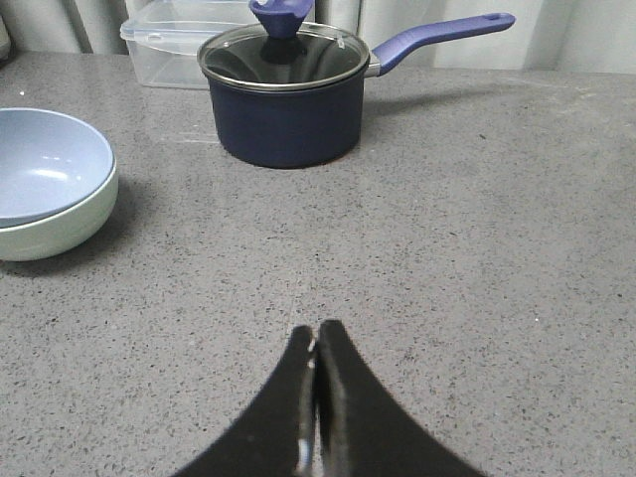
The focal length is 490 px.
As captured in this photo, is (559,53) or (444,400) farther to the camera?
(559,53)

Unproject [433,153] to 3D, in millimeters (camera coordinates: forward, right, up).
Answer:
(510, 124, 76)

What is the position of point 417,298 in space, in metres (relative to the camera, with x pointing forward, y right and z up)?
(0.357, 0.075, -0.052)

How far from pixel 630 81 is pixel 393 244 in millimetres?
460

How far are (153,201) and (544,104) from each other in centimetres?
46.1

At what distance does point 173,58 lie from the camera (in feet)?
1.986

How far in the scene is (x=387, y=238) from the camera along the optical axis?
40.8cm

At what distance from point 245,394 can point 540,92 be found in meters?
0.525

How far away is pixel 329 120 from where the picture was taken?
1.531 ft

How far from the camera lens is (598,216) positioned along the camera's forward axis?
0.428m

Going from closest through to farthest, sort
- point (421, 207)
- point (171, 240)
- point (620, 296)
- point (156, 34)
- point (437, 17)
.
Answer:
1. point (620, 296)
2. point (171, 240)
3. point (421, 207)
4. point (156, 34)
5. point (437, 17)

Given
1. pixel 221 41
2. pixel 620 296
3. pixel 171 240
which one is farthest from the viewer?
pixel 221 41

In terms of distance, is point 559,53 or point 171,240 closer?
point 171,240

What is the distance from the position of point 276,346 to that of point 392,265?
11.4 cm

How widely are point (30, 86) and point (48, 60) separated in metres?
0.092

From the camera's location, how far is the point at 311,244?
0.404 m

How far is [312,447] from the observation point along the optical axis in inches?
2.65

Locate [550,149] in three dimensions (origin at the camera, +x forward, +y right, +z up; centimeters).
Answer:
(51.2, 24.4, 8.0)

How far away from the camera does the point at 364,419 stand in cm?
7.4

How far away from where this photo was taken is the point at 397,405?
0.079 m

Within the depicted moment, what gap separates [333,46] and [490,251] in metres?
0.263

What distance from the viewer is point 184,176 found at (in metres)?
0.484

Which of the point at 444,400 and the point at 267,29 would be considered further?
the point at 267,29
